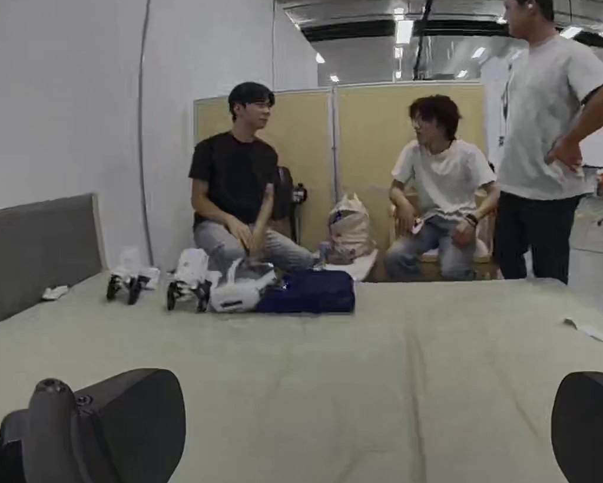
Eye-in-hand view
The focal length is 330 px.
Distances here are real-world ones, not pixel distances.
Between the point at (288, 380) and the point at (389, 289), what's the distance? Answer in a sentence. In the real scene, the point at (288, 380) and the point at (389, 289) are separated by 563 millimetres, point to point.
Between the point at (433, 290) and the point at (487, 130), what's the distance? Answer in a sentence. In the real scene, the point at (433, 290) and the point at (487, 130) are separated by 1277 millimetres, point to point.
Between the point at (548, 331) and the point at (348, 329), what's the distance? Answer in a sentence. In the real scene, the point at (548, 331) and the point at (348, 329) are separated by 524 millimetres, point to point.
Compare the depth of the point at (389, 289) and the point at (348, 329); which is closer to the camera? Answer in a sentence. For the point at (389, 289) versus the point at (348, 329), closer to the camera is the point at (348, 329).
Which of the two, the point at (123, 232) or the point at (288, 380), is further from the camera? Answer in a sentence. In terms of distance to the camera, between the point at (123, 232) and the point at (288, 380) the larger belongs to the point at (123, 232).
